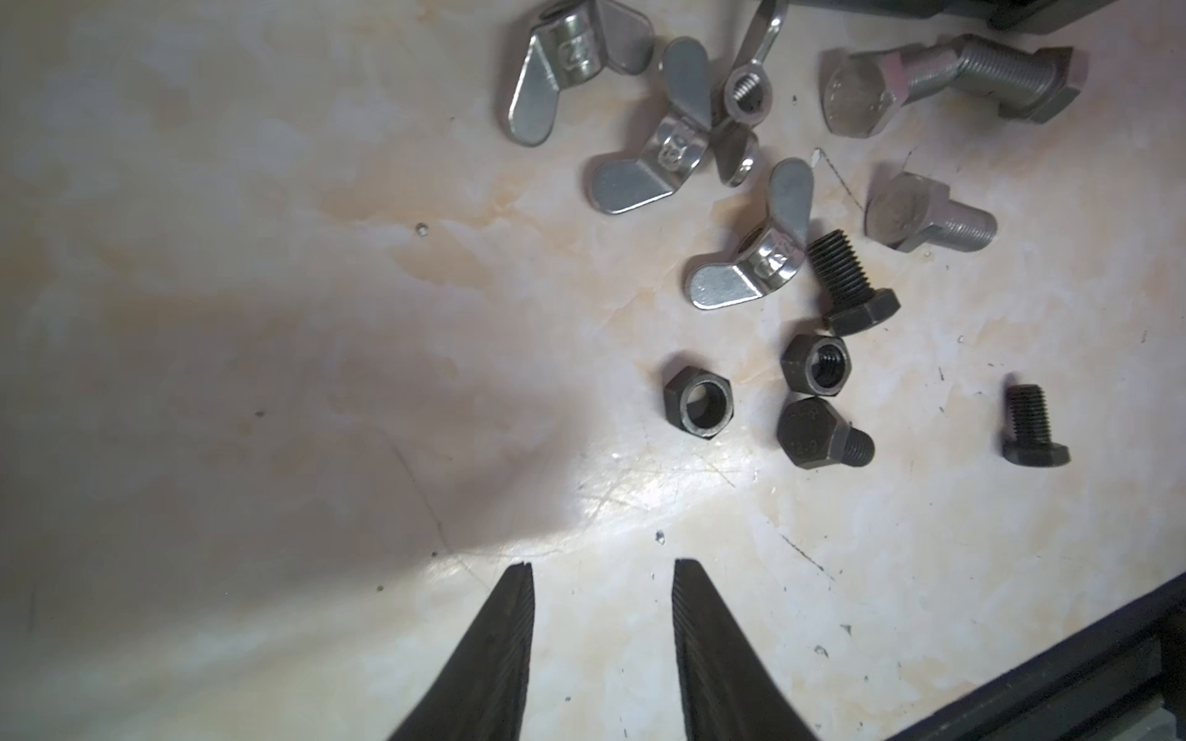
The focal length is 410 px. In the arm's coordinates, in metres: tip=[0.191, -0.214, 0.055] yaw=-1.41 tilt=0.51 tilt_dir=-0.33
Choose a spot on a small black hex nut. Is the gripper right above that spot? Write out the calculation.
Small black hex nut: pixel (702, 415)
Going straight down, the gripper lands at: (562, 517)
Gap right in the image ≈ 0.047 m
Gap up in the image ≈ 0.031 m
Image right, in the arm's axes = (cos(yaw), sin(yaw)) = (cos(-1.41), sin(-1.41)) = (0.160, -0.987)
Image up, in the arm's axes = (-sin(yaw), cos(yaw)) = (0.987, 0.160)
Move = gap right * image right + gap up * image up = 0.047 * (0.160, -0.987) + 0.031 * (0.987, 0.160) = (0.038, -0.041) m
New position = tip + move = (0.191, -0.214) + (0.038, -0.041) = (0.229, -0.255) m
Length of the move = sqrt(0.038^2 + (-0.041)^2) = 0.056 m
Lined up (within 0.02 m)? 0.056 >= 0.02, so no
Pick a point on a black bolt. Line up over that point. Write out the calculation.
Black bolt: pixel (862, 307)
Going straight down, the gripper lands at: (562, 517)
Gap right in the image ≈ 0.099 m
Gap up in the image ≈ 0.064 m
Image right, in the arm's axes = (cos(yaw), sin(yaw)) = (cos(-1.41), sin(-1.41)) = (0.160, -0.987)
Image up, in the arm's axes = (-sin(yaw), cos(yaw)) = (0.987, 0.160)
Move = gap right * image right + gap up * image up = 0.099 * (0.160, -0.987) + 0.064 * (0.987, 0.160) = (0.079, -0.087) m
New position = tip + move = (0.191, -0.214) + (0.079, -0.087) = (0.270, -0.301) m
Length of the move = sqrt(0.079^2 + (-0.087)^2) = 0.118 m
Lined up to begin with (within 0.02 m)? 0.118 >= 0.02, so no
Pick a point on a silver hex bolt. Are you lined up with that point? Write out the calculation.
Silver hex bolt: pixel (912, 217)
Going straight down, the gripper lands at: (562, 517)
Gap right in the image ≈ 0.120 m
Gap up in the image ≈ 0.094 m
Image right, in the arm's axes = (cos(yaw), sin(yaw)) = (cos(-1.41), sin(-1.41)) = (0.160, -0.987)
Image up, in the arm's axes = (-sin(yaw), cos(yaw)) = (0.987, 0.160)
Move = gap right * image right + gap up * image up = 0.120 * (0.160, -0.987) + 0.094 * (0.987, 0.160) = (0.112, -0.103) m
New position = tip + move = (0.191, -0.214) + (0.112, -0.103) = (0.303, -0.317) m
Length of the move = sqrt(0.112^2 + (-0.103)^2) = 0.152 m
Lined up (within 0.02 m)? 0.152 >= 0.02, so no
